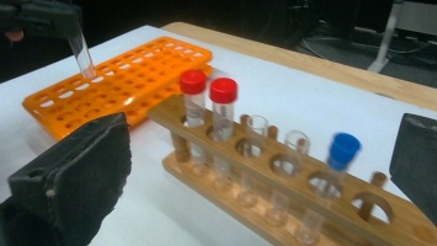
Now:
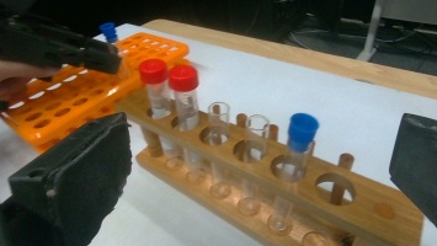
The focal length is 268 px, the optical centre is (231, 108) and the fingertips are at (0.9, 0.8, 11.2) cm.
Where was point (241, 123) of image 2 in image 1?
[272, 136]
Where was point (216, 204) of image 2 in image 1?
[242, 213]
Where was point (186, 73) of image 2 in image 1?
[227, 86]
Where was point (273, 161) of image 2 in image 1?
[309, 177]
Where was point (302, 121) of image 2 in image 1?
[344, 141]
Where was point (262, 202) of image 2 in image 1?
[289, 214]
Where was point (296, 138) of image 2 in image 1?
[337, 157]
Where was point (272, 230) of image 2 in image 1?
[299, 242]
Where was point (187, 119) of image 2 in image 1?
[223, 130]
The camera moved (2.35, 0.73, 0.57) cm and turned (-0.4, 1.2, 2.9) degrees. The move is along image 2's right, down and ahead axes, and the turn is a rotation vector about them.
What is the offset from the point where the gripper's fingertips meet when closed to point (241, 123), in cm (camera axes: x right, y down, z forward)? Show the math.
Same point in image 1: (272, 136)
Lens distortion: small
Corrected for the turn = (272, 136) rotated by (0.4, -1.2, -2.9) degrees = (268, 132)
Shift in x = 268 - 241 = 27 px
Pixels from centre = 268 - 231 = 37 px
Depth = (focal length · move right - pixels from centre · move ahead) / shift = (268 · 2.35 - 37 · 0.57) / 27 = (629.8 - 21.09) / 27 = 608.71 / 27 = 22.5 cm
Right of the camera = (x - centre x) · depth / focal length = (241 - 231) · 22.5 / 268 = 0.8 cm
Down from the camera = (y - centre y) · depth / focal length = (123 - 108) · 22.5 / 268 = 1.3 cm
From the fingertips = (right, down, depth) - fingertips = (0.8, 1.3, 22.5) - (0.9, 0.8, 11.2) = (-0.1, 0.5, 11.3) cm
Would closing now pinch that exact spot? no
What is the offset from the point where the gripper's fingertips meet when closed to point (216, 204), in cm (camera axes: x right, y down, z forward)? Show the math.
Same point in image 1: (242, 213)
Lens distortion: small
Corrected for the turn = (242, 213) rotated by (0.4, -1.2, -2.9) degrees = (242, 210)
Shift in x = 242 - 216 = 26 px
Pixels from centre = 242 - 231 = 11 px
Depth = (focal length · move right - pixels from centre · move ahead) / shift = (268 · 2.35 - 11 · 0.57) / 26 = (629.8 - 6.27) / 26 = 623.53 / 26 = 24.0 cm
Right of the camera = (x - centre x) · depth / focal length = (216 - 231) · 24.0 / 268 = -1.3 cm
Down from the camera = (y - centre y) · depth / focal length = (204 - 108) · 24.0 / 268 = 8.6 cm
From the fingertips = (right, down, depth) - fingertips = (-1.3, 8.6, 24.0) - (0.9, 0.8, 11.2) = (-2.2, 7.8, 12.8) cm
Would closing now pinch that exact spot? no
